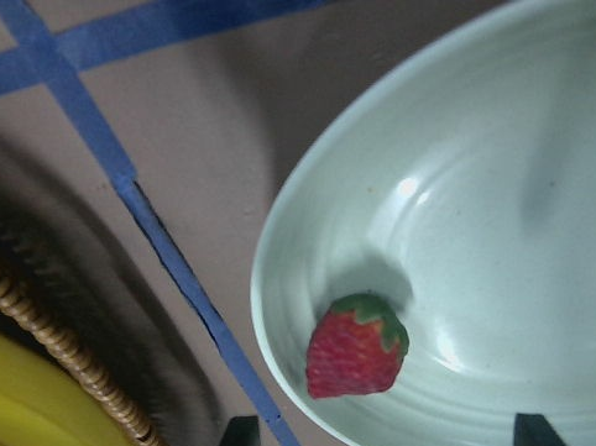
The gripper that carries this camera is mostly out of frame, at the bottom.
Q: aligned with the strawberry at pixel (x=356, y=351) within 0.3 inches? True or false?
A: false
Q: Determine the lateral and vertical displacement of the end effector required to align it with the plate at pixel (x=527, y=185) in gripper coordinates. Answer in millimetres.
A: right by 36 millimetres, then up by 68 millimetres
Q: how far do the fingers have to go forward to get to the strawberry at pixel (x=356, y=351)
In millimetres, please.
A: 28 millimetres
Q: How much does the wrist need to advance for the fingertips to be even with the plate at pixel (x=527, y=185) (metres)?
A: 0.006 metres
